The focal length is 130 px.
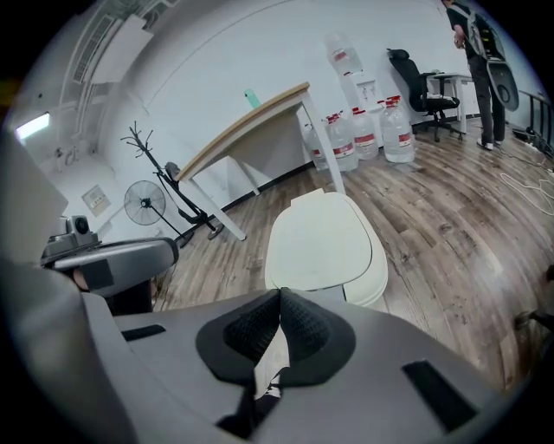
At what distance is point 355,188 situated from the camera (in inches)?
40.66

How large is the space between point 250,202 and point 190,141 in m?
1.433

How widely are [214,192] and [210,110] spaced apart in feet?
4.377

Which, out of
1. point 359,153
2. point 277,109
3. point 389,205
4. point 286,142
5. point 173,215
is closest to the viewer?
point 277,109

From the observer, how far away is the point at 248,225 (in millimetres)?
1557

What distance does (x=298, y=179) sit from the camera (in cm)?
180.4

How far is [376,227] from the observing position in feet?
2.242

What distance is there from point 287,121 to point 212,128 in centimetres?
110.5

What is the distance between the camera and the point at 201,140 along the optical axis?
168.6cm

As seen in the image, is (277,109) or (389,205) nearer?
(277,109)

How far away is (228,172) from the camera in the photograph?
1.998 meters

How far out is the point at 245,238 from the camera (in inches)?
53.91

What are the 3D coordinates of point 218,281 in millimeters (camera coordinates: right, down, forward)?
(-532, 512, 1088)

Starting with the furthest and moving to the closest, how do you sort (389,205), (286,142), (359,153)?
(286,142) → (359,153) → (389,205)

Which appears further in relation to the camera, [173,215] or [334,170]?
[173,215]

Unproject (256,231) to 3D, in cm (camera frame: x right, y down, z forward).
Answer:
(-21.4, 7.4, 135.7)

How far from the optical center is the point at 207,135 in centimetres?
165.0

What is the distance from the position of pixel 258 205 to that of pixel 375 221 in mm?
1445

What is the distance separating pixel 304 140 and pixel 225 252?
1745mm

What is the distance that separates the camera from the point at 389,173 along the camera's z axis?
94.4 cm

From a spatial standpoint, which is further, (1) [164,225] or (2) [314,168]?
(1) [164,225]

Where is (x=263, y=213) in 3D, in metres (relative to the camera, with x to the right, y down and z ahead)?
(-0.163, -0.132, 1.564)

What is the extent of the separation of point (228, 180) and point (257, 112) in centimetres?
164.6
